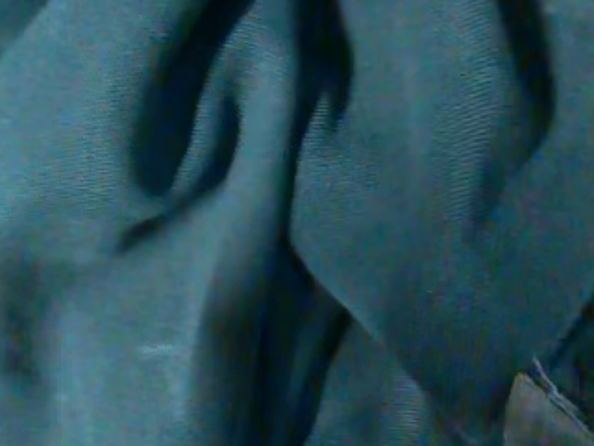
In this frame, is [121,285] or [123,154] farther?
[121,285]

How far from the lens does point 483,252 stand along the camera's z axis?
113 millimetres

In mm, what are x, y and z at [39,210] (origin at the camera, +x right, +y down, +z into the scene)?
(-57, -3, 128)

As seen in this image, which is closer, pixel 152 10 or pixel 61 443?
pixel 152 10

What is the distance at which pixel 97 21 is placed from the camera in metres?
0.116

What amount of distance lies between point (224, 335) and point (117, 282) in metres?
0.032

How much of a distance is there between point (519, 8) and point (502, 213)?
0.146 ft

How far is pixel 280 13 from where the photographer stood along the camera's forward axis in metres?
0.126

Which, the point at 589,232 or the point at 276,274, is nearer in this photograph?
the point at 589,232

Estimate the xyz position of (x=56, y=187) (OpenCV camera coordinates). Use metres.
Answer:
(-0.051, -0.008, 0.124)

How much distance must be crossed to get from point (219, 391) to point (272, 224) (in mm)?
37

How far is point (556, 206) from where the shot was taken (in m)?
0.113

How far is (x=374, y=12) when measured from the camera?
0.128 m

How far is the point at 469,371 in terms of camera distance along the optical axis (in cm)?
11.2

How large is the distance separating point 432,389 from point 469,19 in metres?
0.068

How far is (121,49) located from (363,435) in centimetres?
10.0

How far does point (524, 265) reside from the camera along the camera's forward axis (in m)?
0.112

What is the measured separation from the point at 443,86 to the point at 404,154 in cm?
1.5

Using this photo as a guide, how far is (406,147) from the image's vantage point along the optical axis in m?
0.120

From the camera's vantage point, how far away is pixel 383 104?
126 millimetres

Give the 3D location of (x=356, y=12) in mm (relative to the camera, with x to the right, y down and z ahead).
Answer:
(13, -47, 133)
